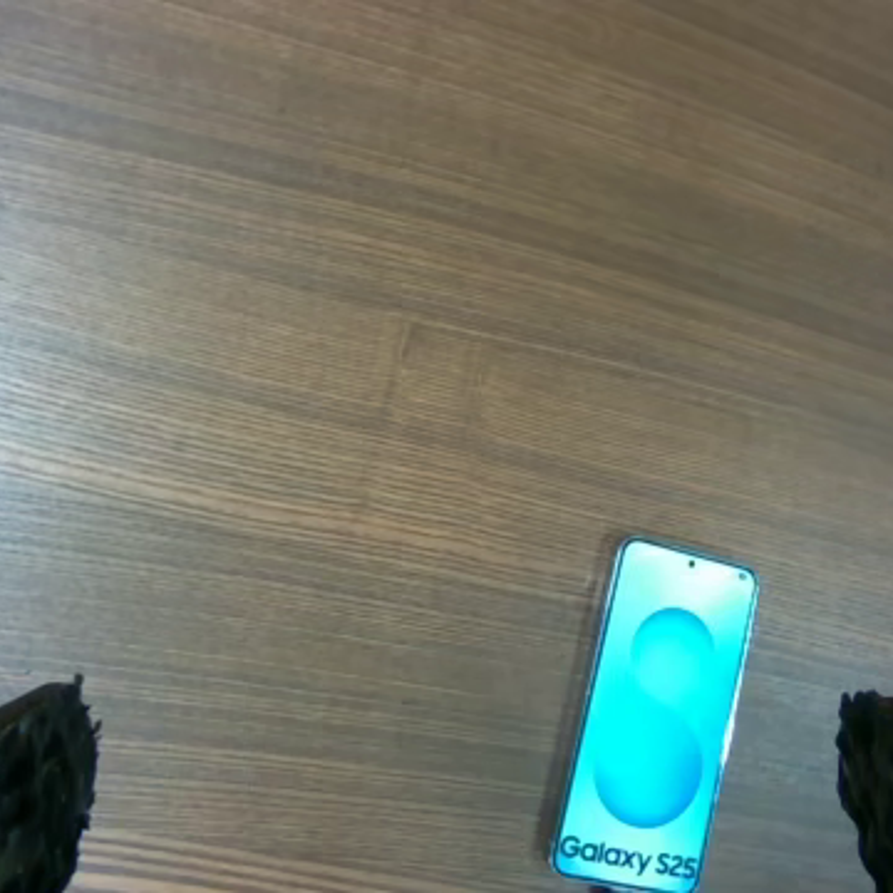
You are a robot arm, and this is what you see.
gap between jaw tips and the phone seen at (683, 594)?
Around 28.1 centimeters, I'd say.
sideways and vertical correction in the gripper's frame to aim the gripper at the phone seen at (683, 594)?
Go 9.0 centimeters right and 14.4 centimeters down.
